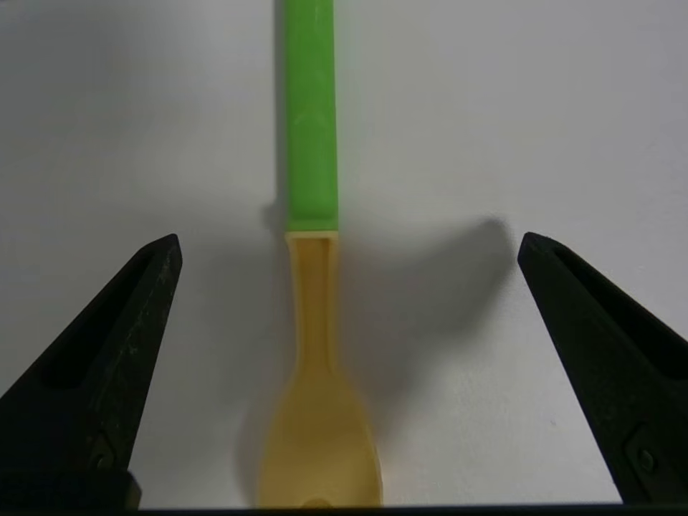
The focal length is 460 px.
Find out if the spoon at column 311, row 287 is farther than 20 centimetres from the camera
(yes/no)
No.
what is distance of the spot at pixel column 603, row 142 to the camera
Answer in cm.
Roughly 14.4 centimetres.
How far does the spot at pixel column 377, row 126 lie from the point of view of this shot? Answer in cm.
Close to 14.5 centimetres.
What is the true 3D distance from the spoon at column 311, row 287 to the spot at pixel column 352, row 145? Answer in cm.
Roughly 4.6 centimetres in a straight line.
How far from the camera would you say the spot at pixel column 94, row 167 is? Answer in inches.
Depth: 5.7 inches.
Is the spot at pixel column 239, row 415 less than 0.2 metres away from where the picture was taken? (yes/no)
Yes.
